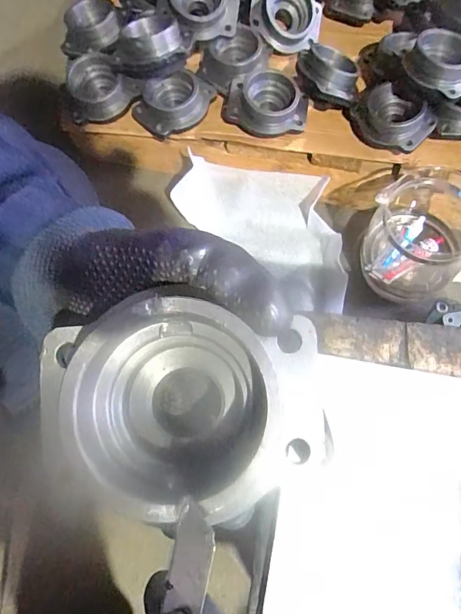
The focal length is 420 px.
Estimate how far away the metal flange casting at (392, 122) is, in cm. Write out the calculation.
Endpoints: (355, 100), (426, 139)
True size: about 12.1 cm
Size in the image = sqrt((426 - 355)^2 + (139 - 100)^2) = 81 px
Distance = focal length * true size / size in the image = 420 * 12.1 / 81 = 62.7 cm
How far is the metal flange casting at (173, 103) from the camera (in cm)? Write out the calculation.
Endpoints: (197, 75), (150, 133)
True size: about 11.5 cm
Size in the image = sqrt((197 - 150)^2 + (133 - 75)^2) = 75 px
Distance = focal length * true size / size in the image = 420 * 11.5 / 75 = 64.4 cm
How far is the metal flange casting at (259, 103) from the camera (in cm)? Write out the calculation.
Endpoints: (223, 104), (308, 104)
True size: about 13.2 cm
Size in the image = 308 - 223 = 85 px
Distance = focal length * true size / size in the image = 420 * 13.2 / 85 = 65.2 cm
